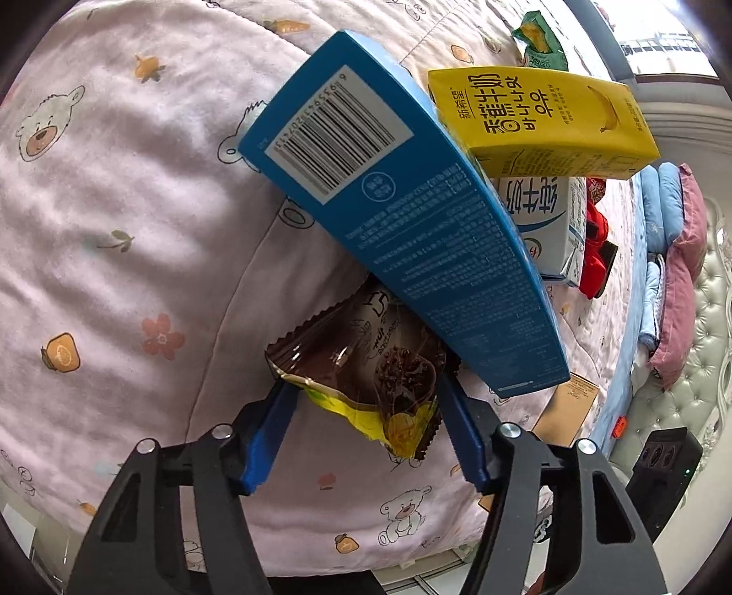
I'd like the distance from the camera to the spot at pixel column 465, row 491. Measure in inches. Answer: 7.9
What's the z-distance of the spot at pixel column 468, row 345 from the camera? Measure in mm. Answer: 112
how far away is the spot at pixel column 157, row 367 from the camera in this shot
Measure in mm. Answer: 83
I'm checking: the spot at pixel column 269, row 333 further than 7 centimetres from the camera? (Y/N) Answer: Y
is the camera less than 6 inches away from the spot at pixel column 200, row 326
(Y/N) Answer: Y
